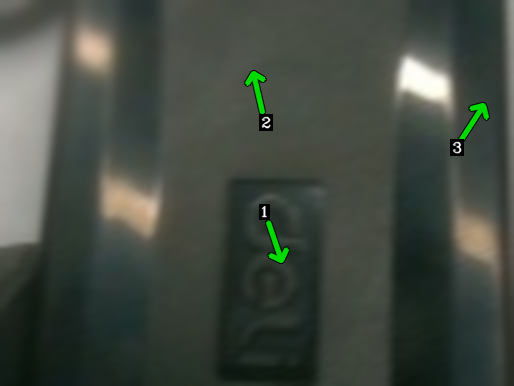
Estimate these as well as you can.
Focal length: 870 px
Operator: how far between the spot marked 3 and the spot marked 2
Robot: 2.6 cm
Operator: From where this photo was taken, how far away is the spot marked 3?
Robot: 9.7 cm
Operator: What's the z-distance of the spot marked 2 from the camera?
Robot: 9.8 cm
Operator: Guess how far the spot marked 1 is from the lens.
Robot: 9.3 cm
